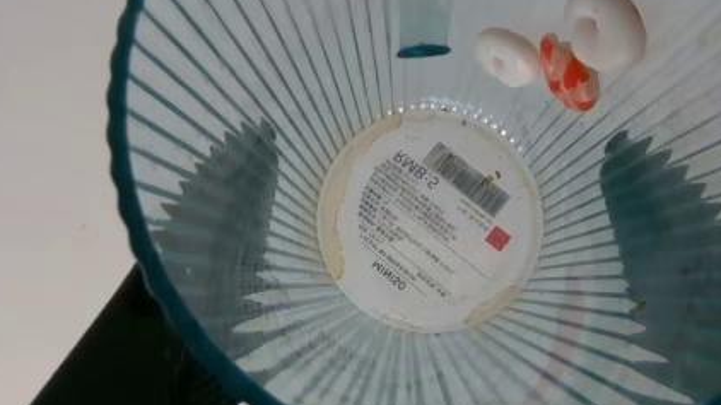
### Depth reading at the spot at <9, 176>? A rough figure will do.
14 in

### How far does the spot at <9, 176> sit from the spot at <46, 79>? A rough figure will do.
3 in

### 25 in — is the spot at <46, 79> closer than that to the camera? Return a boolean.
true

### Between the spot at <5, 159> and the spot at <5, 113>, how far is it? A rough figure will do.
1 in

### From where this photo was taken, how far away is the spot at <5, 159>? A rough figure will do.
14 in

### Determine whether the spot at <5, 113> is located at a distance greater than 25 in from the camera. Return a boolean.
false

